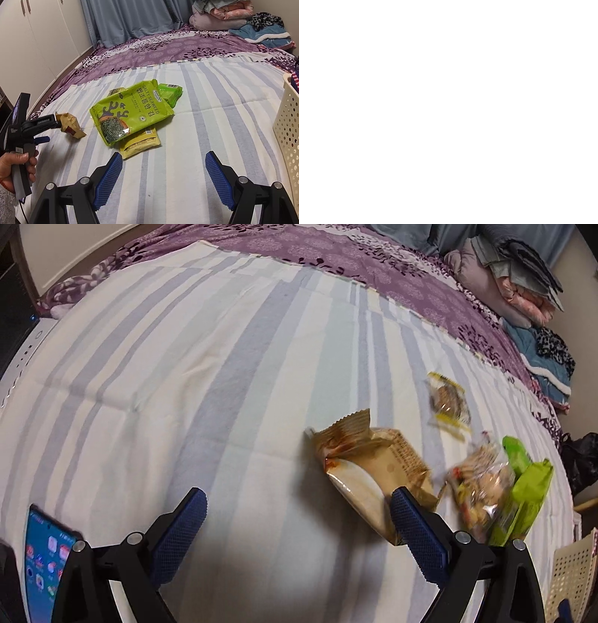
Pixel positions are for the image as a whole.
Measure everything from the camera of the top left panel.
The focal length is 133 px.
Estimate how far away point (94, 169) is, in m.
0.22
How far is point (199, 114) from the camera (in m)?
0.26
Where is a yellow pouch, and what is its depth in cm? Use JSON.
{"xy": [140, 145], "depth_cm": 22.3}
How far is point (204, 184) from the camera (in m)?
0.16
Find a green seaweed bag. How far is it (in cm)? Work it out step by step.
Position in the image: (130, 112)
Opposite edges: (121, 90), (140, 130)
Size in pixels = √((140 - 121)² + (130 - 90)²) = 44 px
Real size ≈ 8.2 cm
Depth = focal length × real size / size in pixels = 133 × 8.2 / 44 = 24.8 cm
